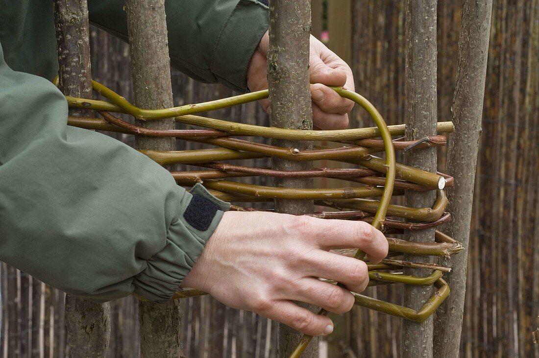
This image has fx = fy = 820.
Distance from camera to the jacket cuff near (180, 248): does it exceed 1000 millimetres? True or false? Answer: False.
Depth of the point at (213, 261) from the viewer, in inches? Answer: Approximately 23.2 inches.
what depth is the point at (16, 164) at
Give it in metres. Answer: Approximately 0.540 metres.
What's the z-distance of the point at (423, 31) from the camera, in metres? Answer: Approximately 0.639 metres.
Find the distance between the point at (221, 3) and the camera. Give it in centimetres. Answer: Approximately 75.2 centimetres.
